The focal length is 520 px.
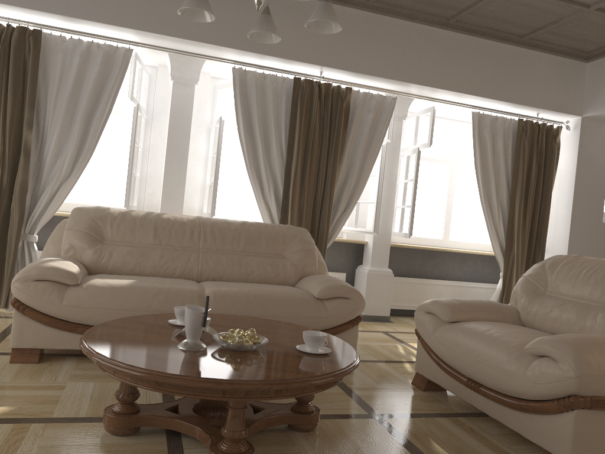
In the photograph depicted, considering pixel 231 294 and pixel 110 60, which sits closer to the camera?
pixel 231 294

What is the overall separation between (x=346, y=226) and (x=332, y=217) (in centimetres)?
85

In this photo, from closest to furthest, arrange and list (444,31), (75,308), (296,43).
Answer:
(75,308)
(296,43)
(444,31)

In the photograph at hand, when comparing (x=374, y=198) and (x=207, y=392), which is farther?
(x=374, y=198)

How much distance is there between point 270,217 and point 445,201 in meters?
2.47

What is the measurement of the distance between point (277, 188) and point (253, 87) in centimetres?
91

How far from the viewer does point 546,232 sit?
17.7ft

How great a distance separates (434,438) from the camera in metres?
2.41

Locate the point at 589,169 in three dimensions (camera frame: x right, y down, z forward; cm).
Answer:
(299, -60, 545)

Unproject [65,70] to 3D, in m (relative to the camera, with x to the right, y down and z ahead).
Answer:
(-1.87, -1.24, 4.14)

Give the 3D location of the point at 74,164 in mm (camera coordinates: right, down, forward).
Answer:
(-1841, -509, 4234)

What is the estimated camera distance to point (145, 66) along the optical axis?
484 centimetres

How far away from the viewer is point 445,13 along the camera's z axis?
183 inches

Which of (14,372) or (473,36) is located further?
(473,36)

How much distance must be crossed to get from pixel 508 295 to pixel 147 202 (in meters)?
3.72

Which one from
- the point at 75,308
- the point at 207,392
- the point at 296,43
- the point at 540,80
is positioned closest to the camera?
the point at 207,392

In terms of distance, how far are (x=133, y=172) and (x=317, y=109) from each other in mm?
1766

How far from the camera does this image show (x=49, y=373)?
2.76 m

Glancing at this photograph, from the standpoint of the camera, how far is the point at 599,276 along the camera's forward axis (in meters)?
2.76

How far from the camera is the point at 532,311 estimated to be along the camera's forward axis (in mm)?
3006

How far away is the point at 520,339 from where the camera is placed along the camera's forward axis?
2.52 m

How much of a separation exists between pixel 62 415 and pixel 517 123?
487 cm

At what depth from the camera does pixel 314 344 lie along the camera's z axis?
2172mm
